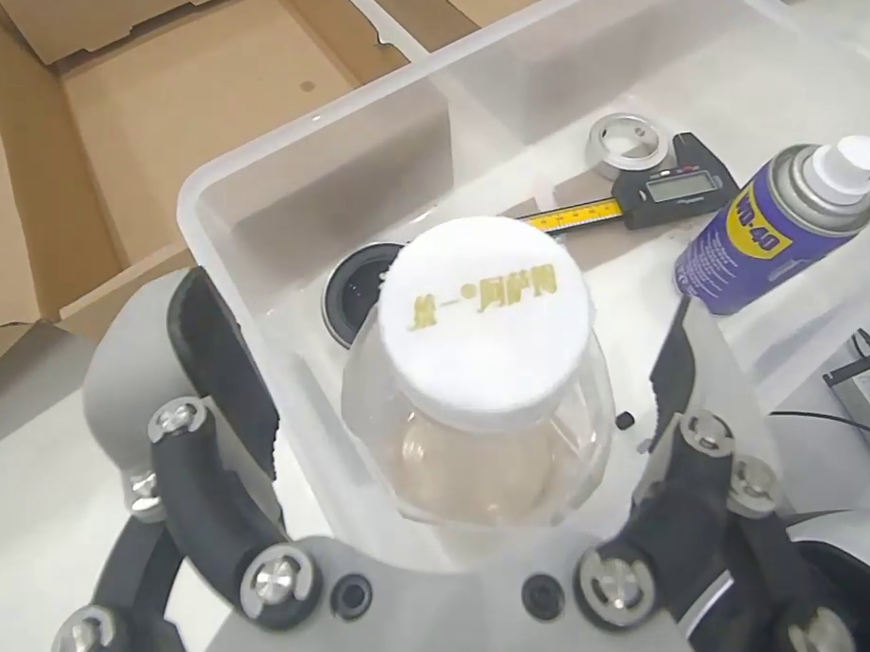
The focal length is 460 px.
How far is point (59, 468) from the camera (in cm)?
22.9
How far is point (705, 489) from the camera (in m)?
0.075
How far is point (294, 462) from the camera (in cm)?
22.0
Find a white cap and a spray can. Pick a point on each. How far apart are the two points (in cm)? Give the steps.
White cap: pixel (839, 172), depth ≈ 15.7 cm
Spray can: pixel (810, 200), depth ≈ 16.5 cm
Gap across the image ≈ 1.1 cm
Depth gap = 16.5 − 15.7 = 0.8 cm
Distance = √(gap across the image² + depth gap²) = √(1.1² + 0.8²) = 1.4 cm
